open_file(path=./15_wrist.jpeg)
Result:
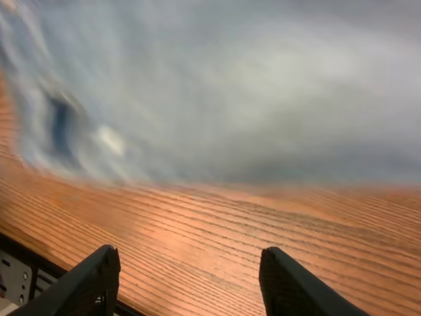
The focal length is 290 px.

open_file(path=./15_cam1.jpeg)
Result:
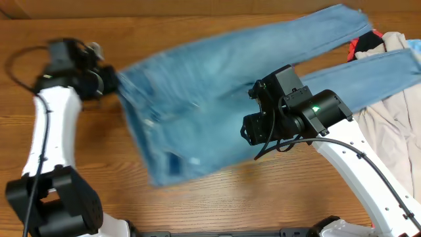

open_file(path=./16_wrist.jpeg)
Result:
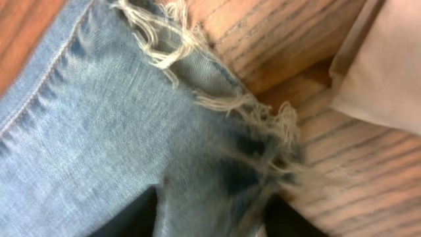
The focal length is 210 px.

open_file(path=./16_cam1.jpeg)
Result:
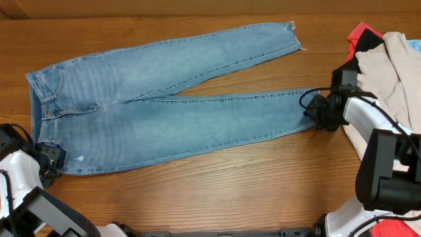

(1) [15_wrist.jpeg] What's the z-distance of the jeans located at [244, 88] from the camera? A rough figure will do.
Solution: 272 mm
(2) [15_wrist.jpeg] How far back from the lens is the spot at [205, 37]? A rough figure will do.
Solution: 273 mm
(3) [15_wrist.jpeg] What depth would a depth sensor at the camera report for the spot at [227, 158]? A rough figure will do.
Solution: 287 mm
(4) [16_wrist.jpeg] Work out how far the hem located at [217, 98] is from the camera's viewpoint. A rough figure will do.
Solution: 88 mm
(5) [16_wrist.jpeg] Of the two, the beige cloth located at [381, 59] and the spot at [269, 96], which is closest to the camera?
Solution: the beige cloth located at [381, 59]
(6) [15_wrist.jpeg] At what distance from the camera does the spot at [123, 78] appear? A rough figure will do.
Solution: 303 mm
